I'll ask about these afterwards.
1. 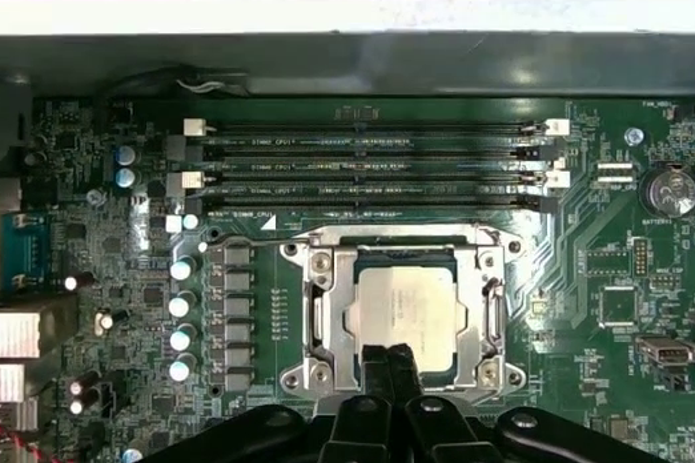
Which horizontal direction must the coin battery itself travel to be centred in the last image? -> left
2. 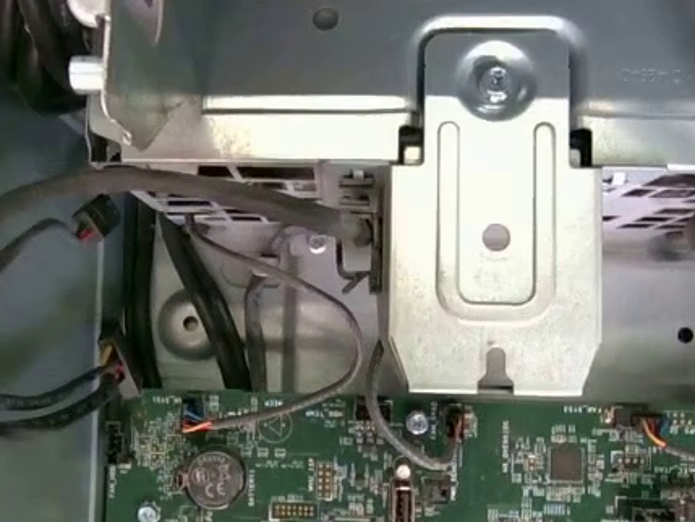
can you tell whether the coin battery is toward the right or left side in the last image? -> left
